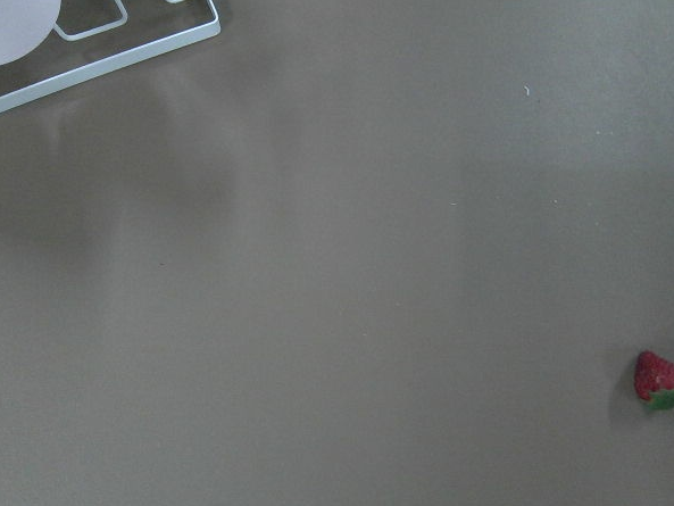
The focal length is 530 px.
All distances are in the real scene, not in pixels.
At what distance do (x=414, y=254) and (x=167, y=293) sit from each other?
0.539 ft

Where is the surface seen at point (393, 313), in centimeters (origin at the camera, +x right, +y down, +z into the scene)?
(3.8, 4.0, 35.0)

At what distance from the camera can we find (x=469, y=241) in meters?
0.364

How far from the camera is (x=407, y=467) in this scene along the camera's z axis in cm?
33.3

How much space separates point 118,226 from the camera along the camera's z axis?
1.133 ft

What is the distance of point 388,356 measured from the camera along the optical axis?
0.344 metres

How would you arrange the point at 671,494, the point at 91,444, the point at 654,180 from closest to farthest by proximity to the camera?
1. the point at 91,444
2. the point at 671,494
3. the point at 654,180

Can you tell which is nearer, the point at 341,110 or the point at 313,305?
the point at 313,305

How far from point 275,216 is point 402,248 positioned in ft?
0.291

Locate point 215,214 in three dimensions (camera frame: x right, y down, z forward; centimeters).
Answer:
(-8.1, -2.6, 35.2)

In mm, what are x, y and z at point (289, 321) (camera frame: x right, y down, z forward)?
(-31, 44, 343)

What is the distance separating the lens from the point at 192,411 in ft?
1.076

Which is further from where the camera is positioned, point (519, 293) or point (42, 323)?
point (519, 293)

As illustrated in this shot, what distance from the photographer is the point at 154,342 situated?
1.095 ft

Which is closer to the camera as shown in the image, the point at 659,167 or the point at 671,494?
the point at 671,494

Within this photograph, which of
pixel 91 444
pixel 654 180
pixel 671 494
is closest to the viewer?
pixel 91 444

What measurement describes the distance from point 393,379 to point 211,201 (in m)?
0.167

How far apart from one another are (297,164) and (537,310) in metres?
0.192

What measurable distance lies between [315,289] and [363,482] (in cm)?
12.5

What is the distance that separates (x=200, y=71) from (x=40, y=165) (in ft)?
0.405

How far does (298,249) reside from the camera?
13.88 inches

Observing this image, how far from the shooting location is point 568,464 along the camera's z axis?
1.119ft

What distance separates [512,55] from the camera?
39.3 centimetres
